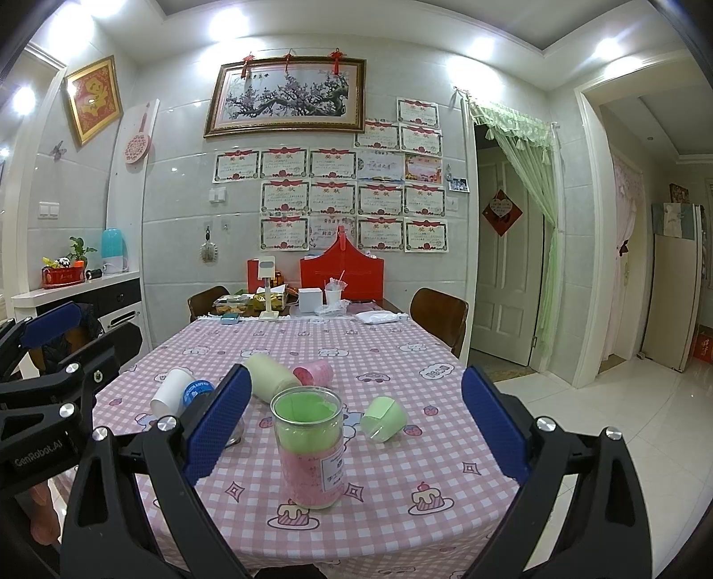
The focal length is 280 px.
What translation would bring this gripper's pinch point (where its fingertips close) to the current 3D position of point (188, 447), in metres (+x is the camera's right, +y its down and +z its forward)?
(-0.051, 0.011, -0.067)

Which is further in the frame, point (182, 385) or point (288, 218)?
point (288, 218)

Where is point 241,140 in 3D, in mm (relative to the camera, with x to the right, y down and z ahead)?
(-657, -867, 1327)

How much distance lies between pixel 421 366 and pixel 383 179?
46.54 inches

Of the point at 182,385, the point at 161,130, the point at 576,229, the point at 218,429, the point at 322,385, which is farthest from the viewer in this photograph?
the point at 576,229

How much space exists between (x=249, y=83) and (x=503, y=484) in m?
2.006

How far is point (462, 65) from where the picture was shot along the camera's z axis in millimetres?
1397

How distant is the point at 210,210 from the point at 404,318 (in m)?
1.207

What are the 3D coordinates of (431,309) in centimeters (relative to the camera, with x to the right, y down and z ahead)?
(32.1, 8.0, 113.1)

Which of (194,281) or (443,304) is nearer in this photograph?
(443,304)

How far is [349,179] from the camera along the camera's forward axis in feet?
4.762

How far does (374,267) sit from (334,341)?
0.634m

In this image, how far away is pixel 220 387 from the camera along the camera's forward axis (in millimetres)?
89

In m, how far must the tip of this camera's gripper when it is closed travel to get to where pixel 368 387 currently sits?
0.419

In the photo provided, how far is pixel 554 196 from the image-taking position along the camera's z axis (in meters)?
1.615

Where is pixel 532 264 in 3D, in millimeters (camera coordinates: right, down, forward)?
(1474, -220, 1942)

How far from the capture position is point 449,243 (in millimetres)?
1585

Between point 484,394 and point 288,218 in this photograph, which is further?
point 288,218

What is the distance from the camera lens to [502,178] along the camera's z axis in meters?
2.058

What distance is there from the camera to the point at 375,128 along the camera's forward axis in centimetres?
141.8

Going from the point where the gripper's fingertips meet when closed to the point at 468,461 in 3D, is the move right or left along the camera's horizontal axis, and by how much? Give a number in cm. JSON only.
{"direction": "right", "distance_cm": 15.2}

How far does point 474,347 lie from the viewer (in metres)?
2.501

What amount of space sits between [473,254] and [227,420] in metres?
1.750

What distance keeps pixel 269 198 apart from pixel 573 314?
2292 mm

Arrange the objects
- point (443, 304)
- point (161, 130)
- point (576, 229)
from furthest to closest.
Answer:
point (576, 229)
point (161, 130)
point (443, 304)

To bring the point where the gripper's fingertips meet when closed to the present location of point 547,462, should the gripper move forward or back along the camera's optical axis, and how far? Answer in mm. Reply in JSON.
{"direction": "back", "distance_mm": 77}

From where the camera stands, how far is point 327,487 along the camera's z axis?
0.224 m
